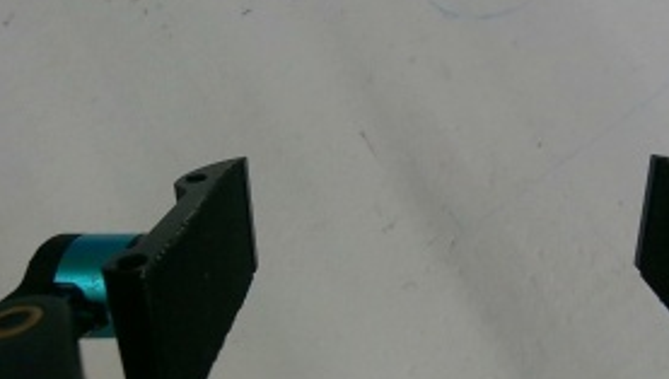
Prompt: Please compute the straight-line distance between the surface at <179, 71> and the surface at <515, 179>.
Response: Roughly 17.0 centimetres in a straight line.

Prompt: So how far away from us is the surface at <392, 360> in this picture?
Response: 24.0 centimetres.

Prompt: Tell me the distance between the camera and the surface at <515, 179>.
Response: Estimated at 23.5 centimetres.

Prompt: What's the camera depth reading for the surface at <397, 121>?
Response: Approximately 24.5 centimetres.

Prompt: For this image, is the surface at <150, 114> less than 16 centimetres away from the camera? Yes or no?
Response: No.

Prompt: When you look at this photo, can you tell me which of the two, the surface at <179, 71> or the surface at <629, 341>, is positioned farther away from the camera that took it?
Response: That's the surface at <179, 71>.

